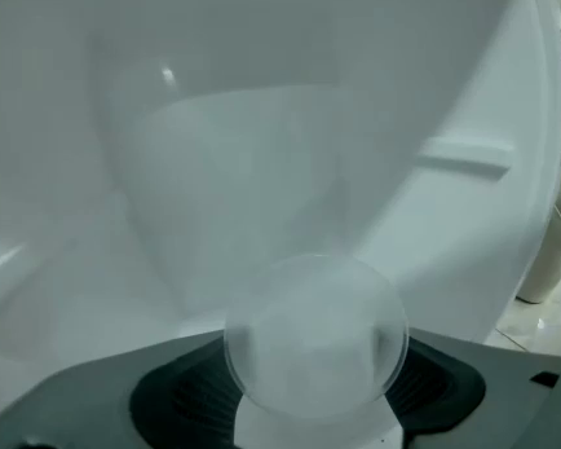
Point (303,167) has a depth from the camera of 16.1 cm.
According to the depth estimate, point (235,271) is 17.4 cm from the camera.
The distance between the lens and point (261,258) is 17.8 cm.
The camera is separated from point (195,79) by 11.5 cm.
